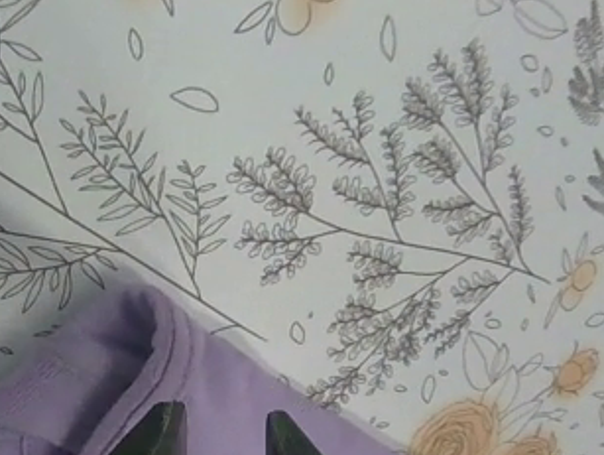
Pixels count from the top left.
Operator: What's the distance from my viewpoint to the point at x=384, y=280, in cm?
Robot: 21.6
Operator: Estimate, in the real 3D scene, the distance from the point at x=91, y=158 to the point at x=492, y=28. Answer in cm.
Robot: 10.8
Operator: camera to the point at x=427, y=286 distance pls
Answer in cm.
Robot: 22.5
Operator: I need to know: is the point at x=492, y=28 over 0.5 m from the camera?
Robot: no
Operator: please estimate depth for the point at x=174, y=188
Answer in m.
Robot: 0.175
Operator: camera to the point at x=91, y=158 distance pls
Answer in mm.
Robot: 163
